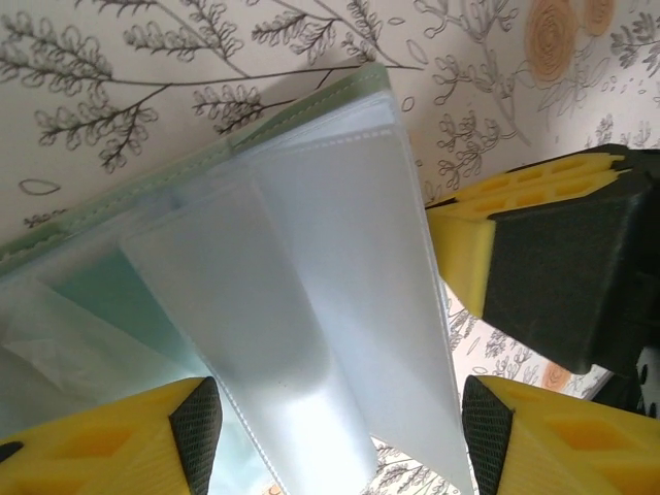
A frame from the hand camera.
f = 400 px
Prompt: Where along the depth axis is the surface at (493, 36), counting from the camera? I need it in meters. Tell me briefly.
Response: The surface at (493, 36) has a depth from the camera of 0.156 meters.

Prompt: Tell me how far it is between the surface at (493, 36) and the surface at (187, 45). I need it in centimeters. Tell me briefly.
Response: The straight-line distance between the surface at (493, 36) and the surface at (187, 45) is 11.9 centimeters.

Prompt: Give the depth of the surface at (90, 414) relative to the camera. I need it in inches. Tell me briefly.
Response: The z-distance from the camera to the surface at (90, 414) is 2.9 inches.

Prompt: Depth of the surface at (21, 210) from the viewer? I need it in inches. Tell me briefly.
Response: From the viewpoint of this photo, the surface at (21, 210) is 3.4 inches away.

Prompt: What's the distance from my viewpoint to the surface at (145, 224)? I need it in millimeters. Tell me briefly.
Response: Seen from the camera, the surface at (145, 224) lies at a depth of 86 millimeters.

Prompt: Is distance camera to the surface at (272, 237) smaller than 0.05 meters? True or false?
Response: False

